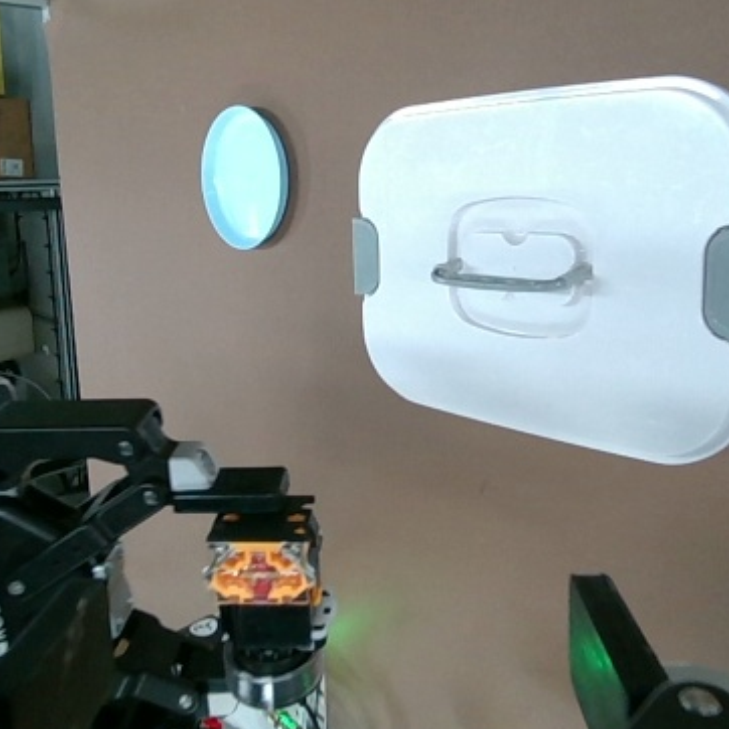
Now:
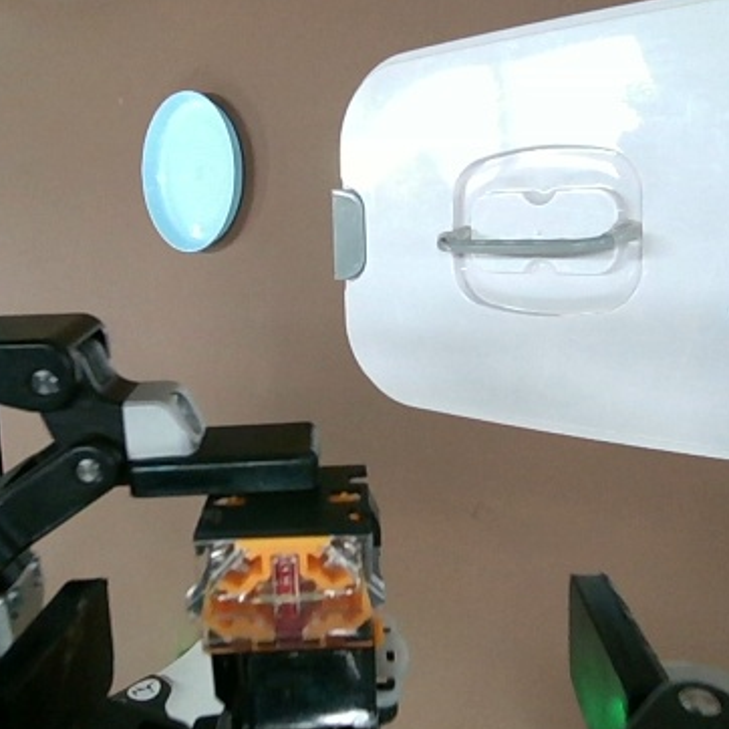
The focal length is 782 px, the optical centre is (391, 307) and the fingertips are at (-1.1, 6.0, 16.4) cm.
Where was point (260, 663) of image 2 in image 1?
[245, 611]
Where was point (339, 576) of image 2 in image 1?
[288, 564]
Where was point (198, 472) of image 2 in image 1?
[212, 499]
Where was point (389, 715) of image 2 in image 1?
[322, 644]
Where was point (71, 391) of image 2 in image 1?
[139, 453]
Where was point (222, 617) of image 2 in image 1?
[223, 584]
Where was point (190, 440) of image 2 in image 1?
[208, 480]
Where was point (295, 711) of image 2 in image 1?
[264, 639]
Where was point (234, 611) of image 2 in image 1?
[230, 581]
